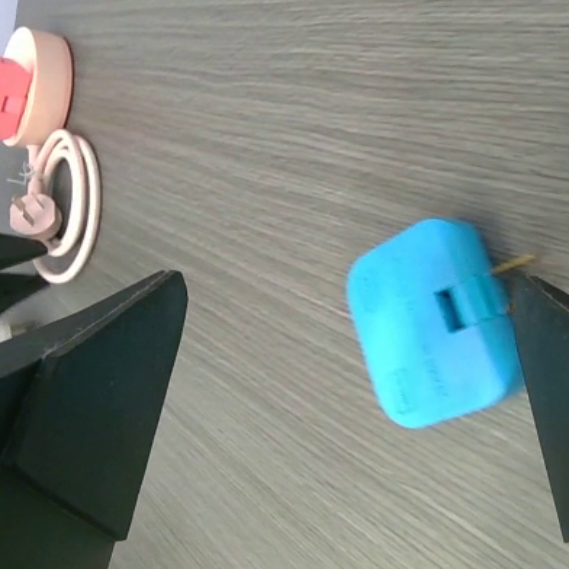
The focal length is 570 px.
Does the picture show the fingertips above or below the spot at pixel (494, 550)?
In the picture, the fingertips are above the spot at pixel (494, 550).
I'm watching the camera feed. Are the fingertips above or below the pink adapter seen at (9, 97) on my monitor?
The fingertips appear below the pink adapter seen at (9, 97) in the camera image.
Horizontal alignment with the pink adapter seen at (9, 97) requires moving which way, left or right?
Easy: left.
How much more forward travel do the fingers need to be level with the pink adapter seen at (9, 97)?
26.6 centimeters forward.
